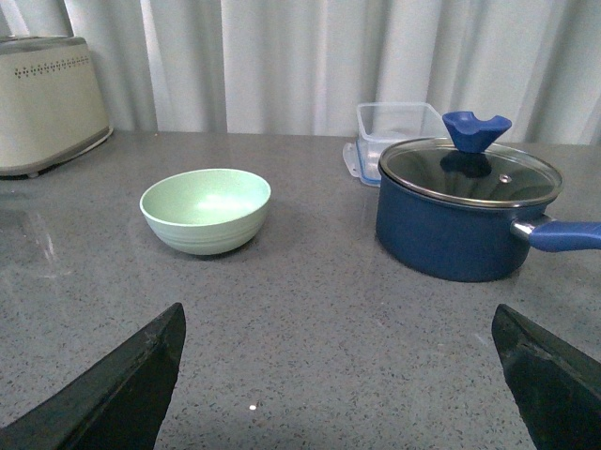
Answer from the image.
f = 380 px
Q1. Is the point at 548,176 nearer the camera than the point at 84,393 is?
A1. no

Q2. How much farther from the camera is the point at 71,107 than the point at 177,286?
A2. 26.8 centimeters

Q3. Along the viewing direction, how far away is the point at 419,364?
A3. 27.2 centimeters

Q4. Give me the depth of the point at 168,127.
A4. 77.3 centimeters

